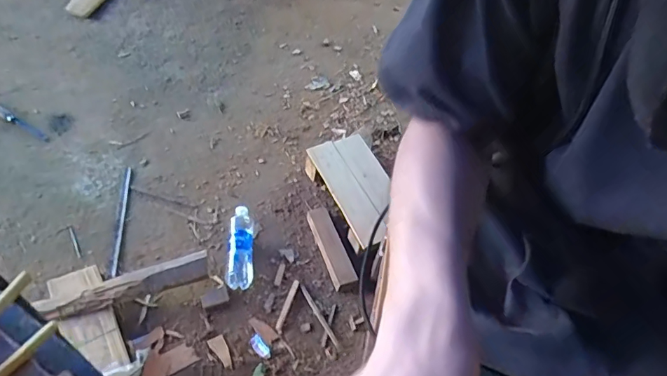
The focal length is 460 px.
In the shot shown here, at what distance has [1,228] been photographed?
112.1cm

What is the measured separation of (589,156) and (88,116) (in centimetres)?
140.1

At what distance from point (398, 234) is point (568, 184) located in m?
0.14

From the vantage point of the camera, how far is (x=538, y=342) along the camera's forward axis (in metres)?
0.40

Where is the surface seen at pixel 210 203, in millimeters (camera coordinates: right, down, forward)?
(-324, 42, 1219)

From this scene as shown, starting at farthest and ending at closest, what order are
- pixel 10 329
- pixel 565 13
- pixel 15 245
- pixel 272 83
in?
1. pixel 272 83
2. pixel 15 245
3. pixel 10 329
4. pixel 565 13

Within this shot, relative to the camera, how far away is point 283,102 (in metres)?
1.48

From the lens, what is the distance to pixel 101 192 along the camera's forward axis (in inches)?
47.94

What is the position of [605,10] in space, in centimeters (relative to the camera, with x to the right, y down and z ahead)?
(14.9, -9.7, 25.2)

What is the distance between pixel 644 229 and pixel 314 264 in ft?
2.98

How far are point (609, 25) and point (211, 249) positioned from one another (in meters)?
1.02

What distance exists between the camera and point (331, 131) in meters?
1.43

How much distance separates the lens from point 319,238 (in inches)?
45.68

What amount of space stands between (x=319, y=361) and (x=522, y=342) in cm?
70.2

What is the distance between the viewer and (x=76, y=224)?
3.816 ft

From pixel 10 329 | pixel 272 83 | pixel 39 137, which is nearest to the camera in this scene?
pixel 10 329

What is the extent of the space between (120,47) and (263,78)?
0.51 m

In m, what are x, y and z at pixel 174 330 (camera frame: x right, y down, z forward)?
(-0.354, 0.316, 1.030)

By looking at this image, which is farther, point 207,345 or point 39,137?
point 39,137

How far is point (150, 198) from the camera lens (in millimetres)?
1212

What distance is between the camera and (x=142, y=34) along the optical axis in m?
1.62

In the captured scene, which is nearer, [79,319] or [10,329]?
[10,329]

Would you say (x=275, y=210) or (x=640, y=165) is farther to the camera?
(x=275, y=210)
